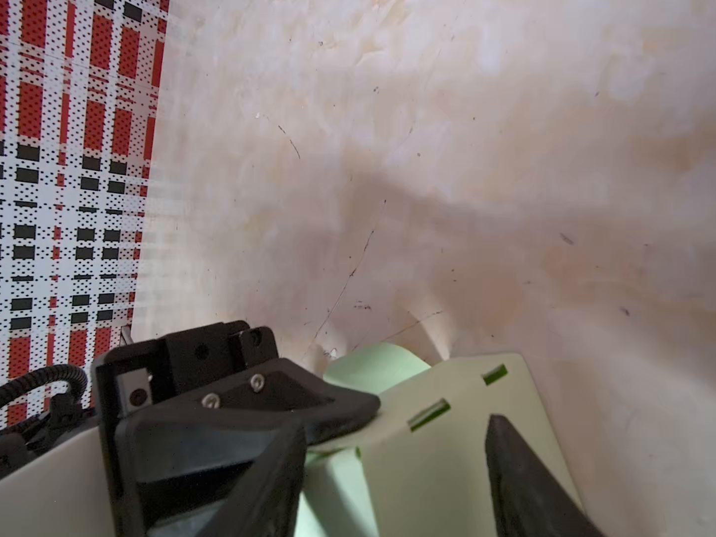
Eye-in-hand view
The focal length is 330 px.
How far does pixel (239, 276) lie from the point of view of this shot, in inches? about 13.9 in
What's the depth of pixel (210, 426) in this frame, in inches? about 4.6 in
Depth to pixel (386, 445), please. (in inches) about 3.8 in
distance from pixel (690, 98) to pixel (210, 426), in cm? about 19.7 cm
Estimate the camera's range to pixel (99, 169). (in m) about 0.582 m
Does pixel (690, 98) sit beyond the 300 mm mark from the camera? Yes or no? no
